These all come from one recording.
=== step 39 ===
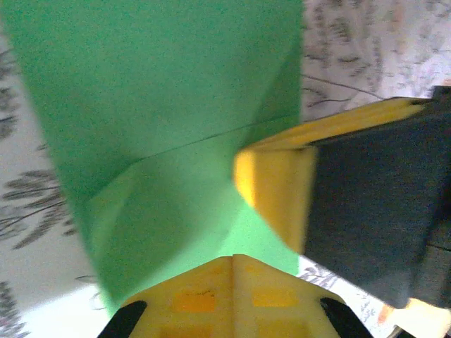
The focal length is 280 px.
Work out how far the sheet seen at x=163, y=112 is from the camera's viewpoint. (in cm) approx. 8.9cm
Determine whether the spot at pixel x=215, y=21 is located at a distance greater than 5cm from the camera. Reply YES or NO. YES
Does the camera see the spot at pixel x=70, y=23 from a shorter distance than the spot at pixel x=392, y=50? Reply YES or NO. YES
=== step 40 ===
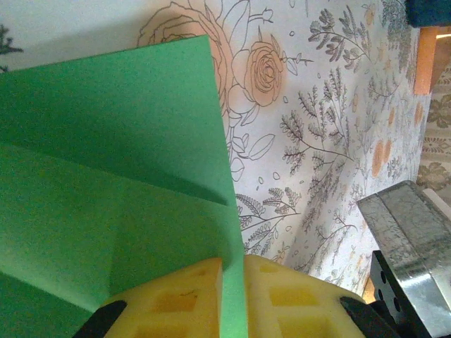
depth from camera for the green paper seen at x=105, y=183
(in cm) approx. 6.7cm
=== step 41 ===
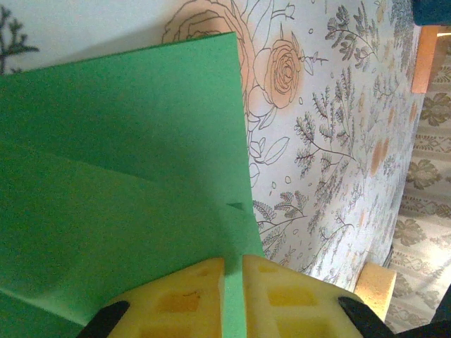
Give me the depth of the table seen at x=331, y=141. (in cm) approx. 16.8cm
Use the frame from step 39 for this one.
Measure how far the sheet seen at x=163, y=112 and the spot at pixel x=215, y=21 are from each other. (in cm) approx. 3.5cm
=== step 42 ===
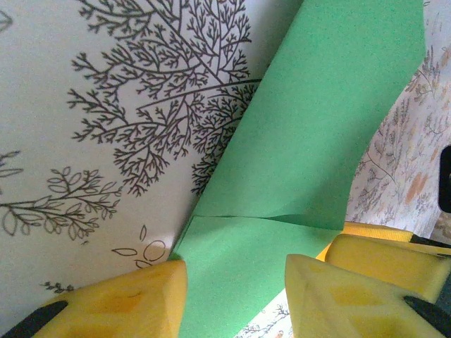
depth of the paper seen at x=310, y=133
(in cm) approx. 10.7cm
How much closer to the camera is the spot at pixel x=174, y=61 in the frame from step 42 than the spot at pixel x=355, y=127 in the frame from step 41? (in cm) 13.5cm
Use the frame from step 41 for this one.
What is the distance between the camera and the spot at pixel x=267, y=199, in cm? approx. 11.9cm
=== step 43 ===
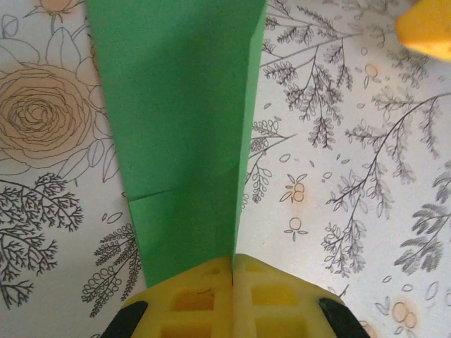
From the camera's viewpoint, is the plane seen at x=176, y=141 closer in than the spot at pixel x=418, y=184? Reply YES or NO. YES
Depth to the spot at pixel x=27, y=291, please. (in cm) approx. 8.8cm
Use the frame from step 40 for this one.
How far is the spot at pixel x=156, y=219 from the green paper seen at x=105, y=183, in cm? approx. 1.8cm
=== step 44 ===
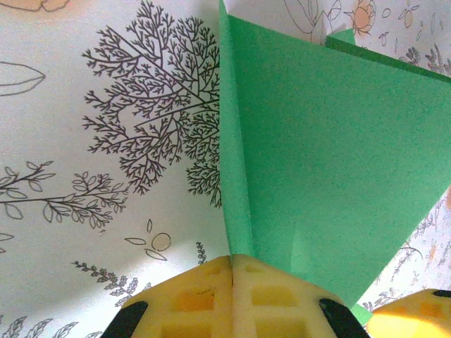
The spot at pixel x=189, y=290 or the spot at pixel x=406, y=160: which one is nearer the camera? the spot at pixel x=189, y=290
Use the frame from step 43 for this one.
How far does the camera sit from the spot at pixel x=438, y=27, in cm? approx. 13.6cm
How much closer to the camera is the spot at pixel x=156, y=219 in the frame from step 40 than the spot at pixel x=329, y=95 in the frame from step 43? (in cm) 7.1cm
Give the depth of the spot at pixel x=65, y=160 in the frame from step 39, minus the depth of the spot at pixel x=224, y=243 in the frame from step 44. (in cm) -4.1cm
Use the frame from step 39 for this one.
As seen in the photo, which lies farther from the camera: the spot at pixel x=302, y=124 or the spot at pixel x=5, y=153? the spot at pixel x=302, y=124
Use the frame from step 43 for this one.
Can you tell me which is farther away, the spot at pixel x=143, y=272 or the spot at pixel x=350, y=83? the spot at pixel x=350, y=83
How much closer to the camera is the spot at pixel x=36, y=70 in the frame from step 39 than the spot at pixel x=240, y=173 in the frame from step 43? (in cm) 5.0cm
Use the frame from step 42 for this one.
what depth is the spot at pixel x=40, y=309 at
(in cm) approx. 6.1cm
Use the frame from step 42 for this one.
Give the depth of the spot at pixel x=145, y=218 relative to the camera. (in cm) approx. 7.7cm
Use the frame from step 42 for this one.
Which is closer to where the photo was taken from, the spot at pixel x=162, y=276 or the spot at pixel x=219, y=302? the spot at pixel x=162, y=276
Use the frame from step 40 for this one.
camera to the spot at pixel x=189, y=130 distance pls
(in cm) approx. 8.0cm
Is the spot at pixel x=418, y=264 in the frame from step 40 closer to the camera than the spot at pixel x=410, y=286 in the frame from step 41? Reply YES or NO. YES
